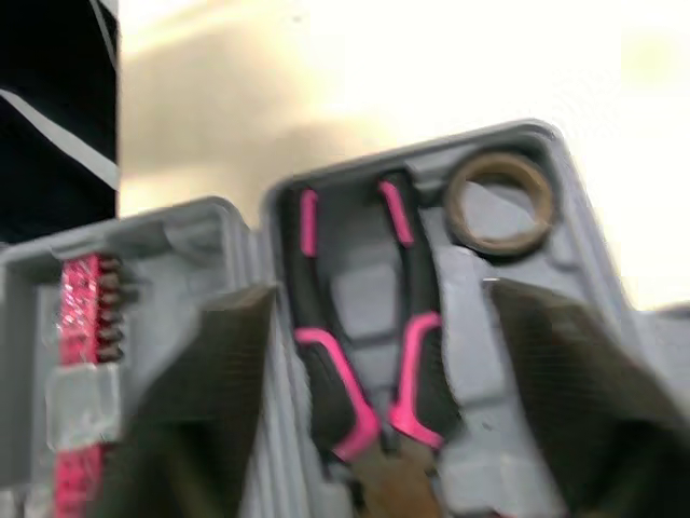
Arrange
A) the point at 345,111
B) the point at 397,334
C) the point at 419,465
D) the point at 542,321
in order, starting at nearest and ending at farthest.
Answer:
the point at 542,321 → the point at 419,465 → the point at 397,334 → the point at 345,111

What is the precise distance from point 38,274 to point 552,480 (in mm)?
217

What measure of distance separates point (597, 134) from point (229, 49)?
0.595 feet

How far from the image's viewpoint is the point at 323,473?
0.478 ft

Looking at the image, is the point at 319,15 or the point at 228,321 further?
the point at 319,15

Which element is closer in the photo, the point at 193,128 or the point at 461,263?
the point at 461,263

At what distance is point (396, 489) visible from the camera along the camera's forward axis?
0.13m

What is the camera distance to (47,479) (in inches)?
6.45

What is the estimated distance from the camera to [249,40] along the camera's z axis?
219 millimetres

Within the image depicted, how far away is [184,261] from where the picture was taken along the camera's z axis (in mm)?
183

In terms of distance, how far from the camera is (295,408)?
0.15 metres

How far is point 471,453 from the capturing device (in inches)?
5.56

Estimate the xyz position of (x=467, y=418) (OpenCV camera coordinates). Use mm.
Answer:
(42, 55, 145)

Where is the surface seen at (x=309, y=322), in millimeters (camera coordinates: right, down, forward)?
(-13, 22, 152)

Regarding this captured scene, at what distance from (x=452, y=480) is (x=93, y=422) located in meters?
0.13

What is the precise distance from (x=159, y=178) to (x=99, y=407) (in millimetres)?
106

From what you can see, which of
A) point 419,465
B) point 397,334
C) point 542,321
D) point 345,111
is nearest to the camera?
point 542,321

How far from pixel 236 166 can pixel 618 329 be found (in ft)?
0.55

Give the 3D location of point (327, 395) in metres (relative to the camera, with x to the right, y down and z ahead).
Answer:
(-0.006, 0.046, 0.143)

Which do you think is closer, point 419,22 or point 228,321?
point 228,321

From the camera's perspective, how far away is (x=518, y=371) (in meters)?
0.09

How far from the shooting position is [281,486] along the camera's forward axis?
0.14 metres

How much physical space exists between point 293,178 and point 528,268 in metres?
0.10
